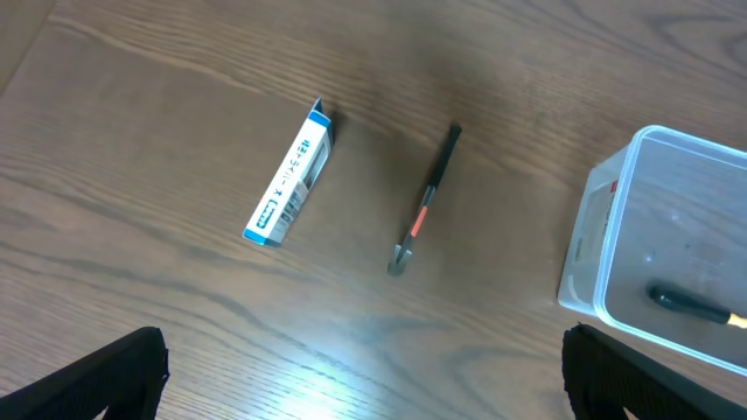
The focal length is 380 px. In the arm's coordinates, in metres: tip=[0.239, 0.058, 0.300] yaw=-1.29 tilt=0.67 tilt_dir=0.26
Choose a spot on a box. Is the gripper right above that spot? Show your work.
Box: at (281, 203)
Going straight down, the gripper lands at: (369, 306)
Offset right in the picture ≈ -0.081 m
Offset up in the picture ≈ 0.092 m
Picture right, in the arm's axes = (cos(yaw), sin(yaw)) = (cos(-1.29), sin(-1.29)) = (0.277, -0.961)
Picture up, in the arm's axes = (-sin(yaw), cos(yaw)) = (0.961, 0.277)
Move = offset right · picture right + offset up · picture up = -0.081 · (0.277, -0.961) + 0.092 · (0.961, 0.277) = (0.066, 0.103) m
New position = tip + move = (0.239, 0.058) + (0.066, 0.103) = (0.305, 0.161) m
Distance to move = √(0.066² + 0.103²) = 0.122 m
Lined up (within 0.02 m)? 0.122 ≥ 0.02, so no
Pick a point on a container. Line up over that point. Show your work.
Container: at (660, 231)
Going straight down, the gripper lands at: (369, 306)
Offset right in the picture ≈ 0.320 m
Offset up in the picture ≈ 0.084 m
Picture right, in the arm's axes = (cos(yaw), sin(yaw)) = (cos(-1.29), sin(-1.29)) = (0.277, -0.961)
Picture up, in the arm's axes = (-sin(yaw), cos(yaw)) = (0.961, 0.277)
Move = offset right · picture right + offset up · picture up = 0.320 · (0.277, -0.961) + 0.084 · (0.961, 0.277) = (0.169, -0.284) m
New position = tip + move = (0.239, 0.058) + (0.169, -0.284) = (0.408, -0.226) m
Distance to move = √(0.169² + (-0.284)²) = 0.330 m
Already lined up (within 0.02 m)? 0.330 ≥ 0.02, so no
